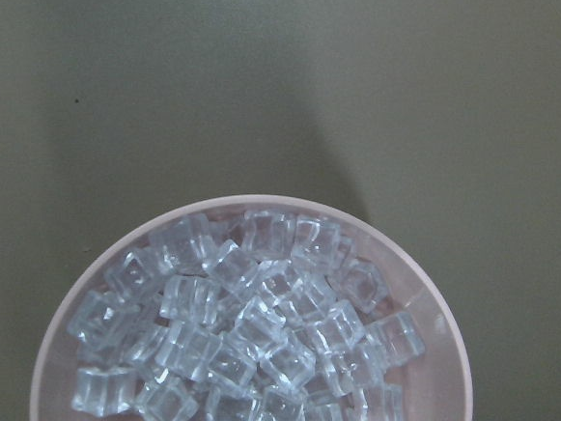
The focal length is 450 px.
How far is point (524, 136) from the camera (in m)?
0.298
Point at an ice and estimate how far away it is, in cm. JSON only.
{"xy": [104, 392], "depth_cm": 22.8}
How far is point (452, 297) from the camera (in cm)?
30.4
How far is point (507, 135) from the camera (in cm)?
29.7
